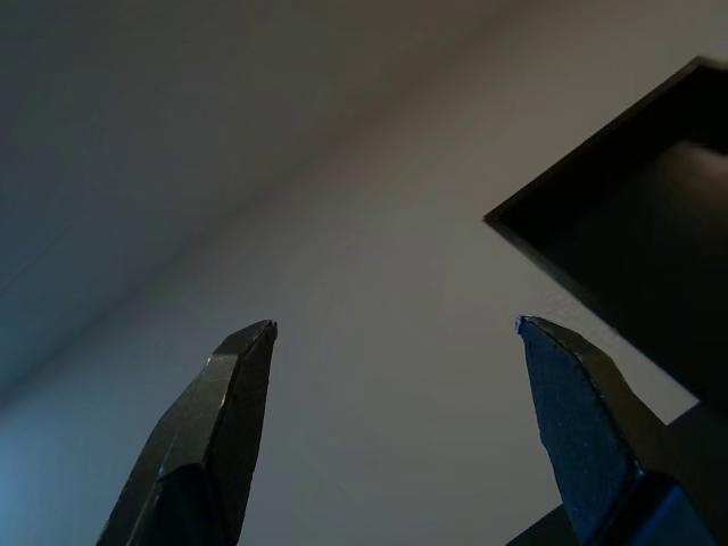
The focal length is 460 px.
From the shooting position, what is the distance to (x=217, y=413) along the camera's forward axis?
7.8cm

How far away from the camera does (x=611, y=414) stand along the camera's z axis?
76mm

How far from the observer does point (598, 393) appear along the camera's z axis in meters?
0.080

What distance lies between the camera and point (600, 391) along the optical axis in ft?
0.263
